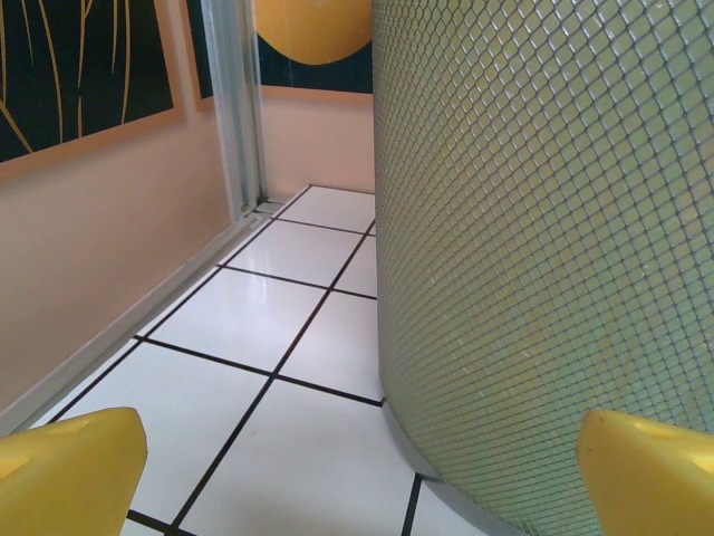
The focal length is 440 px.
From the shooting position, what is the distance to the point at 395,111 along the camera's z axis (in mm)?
142

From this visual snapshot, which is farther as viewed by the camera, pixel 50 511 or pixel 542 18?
pixel 542 18

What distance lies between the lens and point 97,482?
0.079 metres

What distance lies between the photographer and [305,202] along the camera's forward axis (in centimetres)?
49.7

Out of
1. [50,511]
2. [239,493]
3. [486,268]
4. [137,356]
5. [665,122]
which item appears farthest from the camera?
[137,356]

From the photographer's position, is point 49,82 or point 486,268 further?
point 49,82

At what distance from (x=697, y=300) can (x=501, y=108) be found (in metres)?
0.066

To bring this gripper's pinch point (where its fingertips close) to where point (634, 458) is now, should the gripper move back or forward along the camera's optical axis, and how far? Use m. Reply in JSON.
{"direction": "back", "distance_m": 0.017}

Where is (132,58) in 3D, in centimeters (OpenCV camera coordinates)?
(-18.4, -17.5, 36.0)

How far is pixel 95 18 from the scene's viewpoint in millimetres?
323

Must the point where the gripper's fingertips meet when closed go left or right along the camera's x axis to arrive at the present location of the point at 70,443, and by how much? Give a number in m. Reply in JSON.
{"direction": "left", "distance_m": 0.049}

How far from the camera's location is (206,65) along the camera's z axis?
0.451 m

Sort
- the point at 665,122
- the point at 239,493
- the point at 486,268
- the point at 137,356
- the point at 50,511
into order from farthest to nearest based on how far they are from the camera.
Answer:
the point at 137,356 > the point at 239,493 > the point at 486,268 > the point at 665,122 > the point at 50,511

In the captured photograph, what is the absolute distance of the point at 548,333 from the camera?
12.9 cm

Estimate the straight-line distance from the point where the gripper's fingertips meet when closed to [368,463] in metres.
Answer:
0.146

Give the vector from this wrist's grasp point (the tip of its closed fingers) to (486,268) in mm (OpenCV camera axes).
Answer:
(38, -35, 39)

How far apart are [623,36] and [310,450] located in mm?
215

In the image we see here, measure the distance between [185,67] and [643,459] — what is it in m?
0.466

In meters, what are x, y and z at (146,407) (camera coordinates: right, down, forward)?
(-0.120, 0.078, 0.252)

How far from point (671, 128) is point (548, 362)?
0.073 m

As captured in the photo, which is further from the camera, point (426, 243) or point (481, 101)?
point (426, 243)

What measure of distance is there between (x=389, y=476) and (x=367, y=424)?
0.106 feet

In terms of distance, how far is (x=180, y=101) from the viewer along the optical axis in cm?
42.2

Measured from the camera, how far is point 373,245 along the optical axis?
41.5 cm

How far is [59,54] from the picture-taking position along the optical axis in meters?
0.301

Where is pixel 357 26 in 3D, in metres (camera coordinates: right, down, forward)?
(0.003, -0.244, 0.438)

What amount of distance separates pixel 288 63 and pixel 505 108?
426 millimetres
